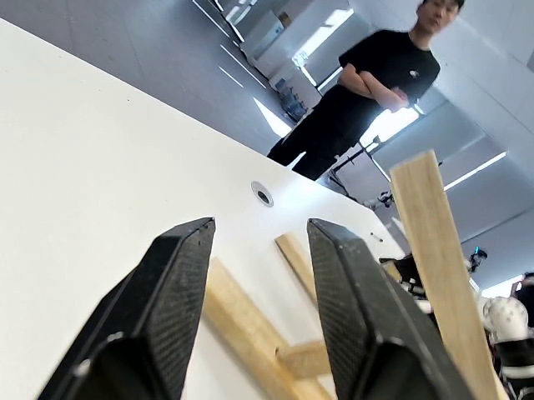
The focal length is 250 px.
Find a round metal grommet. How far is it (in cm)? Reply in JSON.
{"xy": [260, 191], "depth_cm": 51.6}
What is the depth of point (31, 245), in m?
0.174
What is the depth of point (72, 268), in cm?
18.4
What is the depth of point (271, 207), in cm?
50.5
